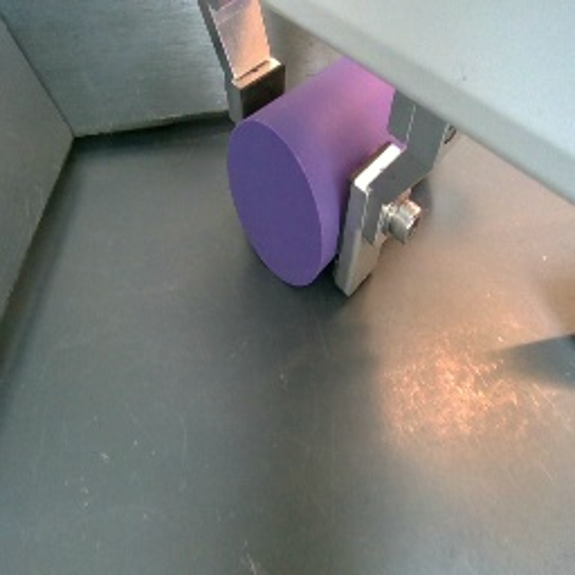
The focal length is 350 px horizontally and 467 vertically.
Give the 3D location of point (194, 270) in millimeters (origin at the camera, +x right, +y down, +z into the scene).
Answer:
(-36, -6, 149)

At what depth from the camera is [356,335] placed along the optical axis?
12.9 cm

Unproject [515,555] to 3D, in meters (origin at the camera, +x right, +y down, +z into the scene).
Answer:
(0.061, 0.052, 0.090)

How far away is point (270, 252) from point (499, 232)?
4.04 inches

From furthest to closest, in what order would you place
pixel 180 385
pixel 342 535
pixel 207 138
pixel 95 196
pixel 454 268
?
pixel 207 138 → pixel 95 196 → pixel 454 268 → pixel 180 385 → pixel 342 535

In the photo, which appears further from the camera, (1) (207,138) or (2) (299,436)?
(1) (207,138)

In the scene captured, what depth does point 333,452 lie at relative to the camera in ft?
0.349

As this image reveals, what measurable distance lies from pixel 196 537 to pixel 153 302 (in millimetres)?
71

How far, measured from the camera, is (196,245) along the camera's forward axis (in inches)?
6.18

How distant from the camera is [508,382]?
11.6 centimetres

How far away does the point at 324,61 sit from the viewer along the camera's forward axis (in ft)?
0.672

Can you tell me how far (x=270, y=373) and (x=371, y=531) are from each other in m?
0.047

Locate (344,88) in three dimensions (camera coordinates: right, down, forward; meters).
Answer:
(0.024, -0.057, 0.133)

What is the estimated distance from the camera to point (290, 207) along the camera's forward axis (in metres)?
0.127

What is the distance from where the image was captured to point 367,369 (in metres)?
0.121

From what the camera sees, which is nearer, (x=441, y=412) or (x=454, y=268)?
(x=441, y=412)

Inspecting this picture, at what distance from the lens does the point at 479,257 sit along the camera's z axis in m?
0.147

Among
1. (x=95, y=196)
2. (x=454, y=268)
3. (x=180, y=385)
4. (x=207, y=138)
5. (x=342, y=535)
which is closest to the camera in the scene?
(x=342, y=535)

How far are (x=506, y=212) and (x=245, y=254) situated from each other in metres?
0.121

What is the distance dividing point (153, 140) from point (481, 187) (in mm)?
180

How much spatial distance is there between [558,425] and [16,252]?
0.201m

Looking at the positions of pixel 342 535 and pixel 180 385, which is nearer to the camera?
pixel 342 535

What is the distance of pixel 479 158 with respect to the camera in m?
0.186
